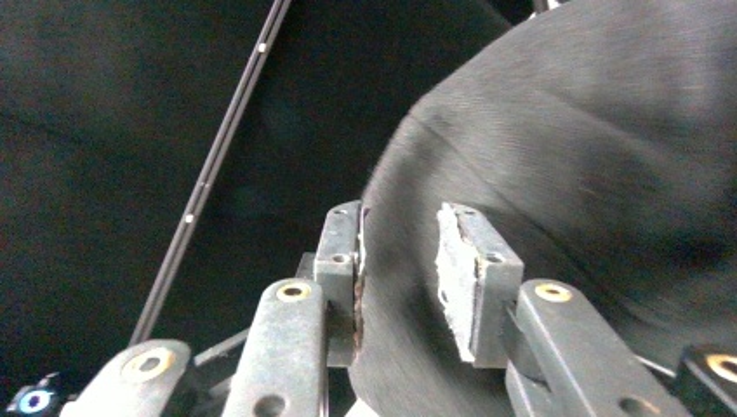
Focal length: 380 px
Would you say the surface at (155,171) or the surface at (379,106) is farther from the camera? The surface at (379,106) sits farther back.
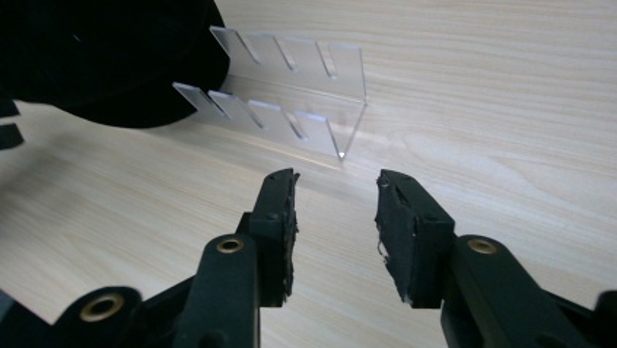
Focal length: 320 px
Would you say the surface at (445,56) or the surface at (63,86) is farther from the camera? The surface at (445,56) sits farther back.
